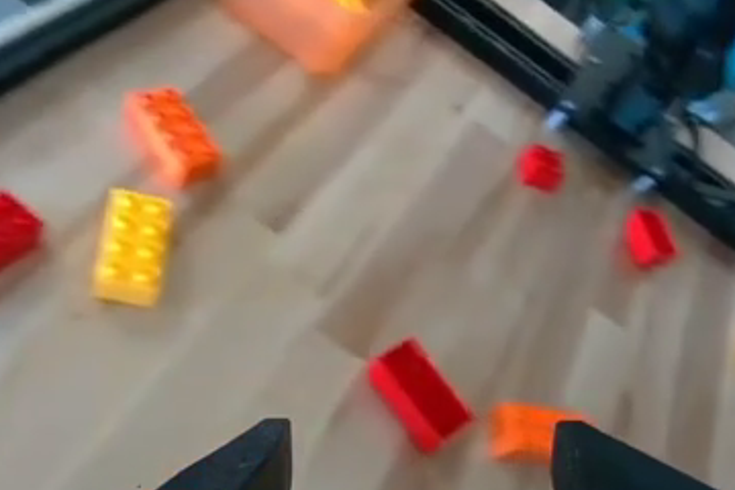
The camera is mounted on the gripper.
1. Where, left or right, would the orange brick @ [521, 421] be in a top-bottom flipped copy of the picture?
right
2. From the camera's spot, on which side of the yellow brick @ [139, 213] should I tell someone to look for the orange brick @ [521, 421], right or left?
right
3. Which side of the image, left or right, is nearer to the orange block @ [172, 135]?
left
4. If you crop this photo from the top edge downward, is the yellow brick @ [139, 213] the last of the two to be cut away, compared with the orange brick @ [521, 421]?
no
